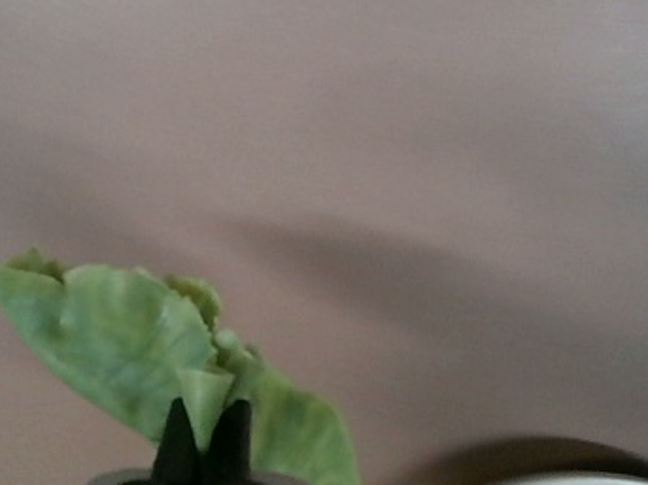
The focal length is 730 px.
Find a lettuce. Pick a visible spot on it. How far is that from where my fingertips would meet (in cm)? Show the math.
Where the fingertips would meet: at (209, 464), depth: about 16.4 cm
Lettuce: at (140, 340), depth: about 16.1 cm
Forward = object depth - fingertip depth = 16.1 - 16.4 = -0.3 cm
Right of the fingertips: about -1.5 cm
Down from the fingertips: about -2.9 cm
Straight-line distance = sqrt(forward^2 + right^2 + down^2) = sqrt((-0.3)^2 + (-1.5)^2 + (-2.9)^2) = 3.3 cm
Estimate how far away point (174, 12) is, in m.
0.289
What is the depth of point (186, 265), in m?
0.311
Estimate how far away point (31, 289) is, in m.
0.169
